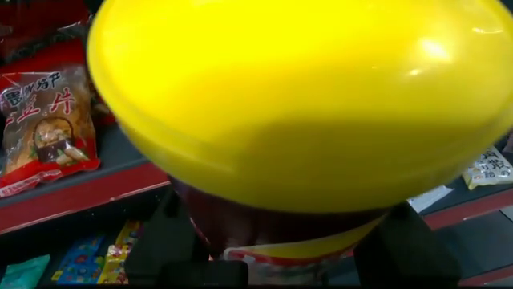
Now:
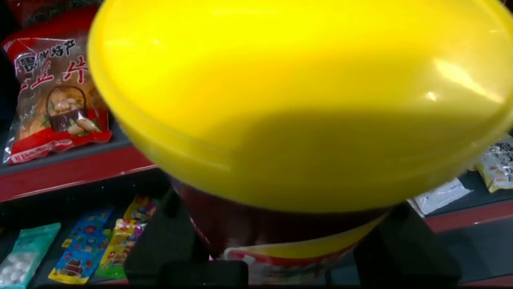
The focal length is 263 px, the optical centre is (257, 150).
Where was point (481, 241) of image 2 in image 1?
[469, 237]
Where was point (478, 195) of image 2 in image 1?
[459, 193]
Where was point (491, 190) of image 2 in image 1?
[471, 188]
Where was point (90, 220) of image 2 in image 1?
[81, 249]
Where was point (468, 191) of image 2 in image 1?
[449, 190]
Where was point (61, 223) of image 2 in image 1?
[50, 255]
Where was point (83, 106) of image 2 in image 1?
[71, 136]
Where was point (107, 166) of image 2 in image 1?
[97, 193]
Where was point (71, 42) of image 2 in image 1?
[56, 75]
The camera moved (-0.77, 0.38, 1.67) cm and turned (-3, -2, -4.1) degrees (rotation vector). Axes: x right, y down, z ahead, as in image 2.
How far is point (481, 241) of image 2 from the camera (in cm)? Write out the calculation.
In image 1: (469, 237)
Lens distortion: small
Corrected for the turn = (469, 237) rotated by (3, 2, 4.1) degrees = (474, 240)
Parallax in x = 474 - 481 = -7 px, too small to triangulate
Depth ≈ 96.8 cm
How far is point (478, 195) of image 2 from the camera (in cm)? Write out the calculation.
In image 1: (459, 193)
Lens distortion: small
Corrected for the turn = (459, 193) rotated by (3, 2, 4.1) degrees = (469, 195)
Parallax in x = 469 - 478 = -9 px, too small to triangulate
Depth ≈ 66.2 cm
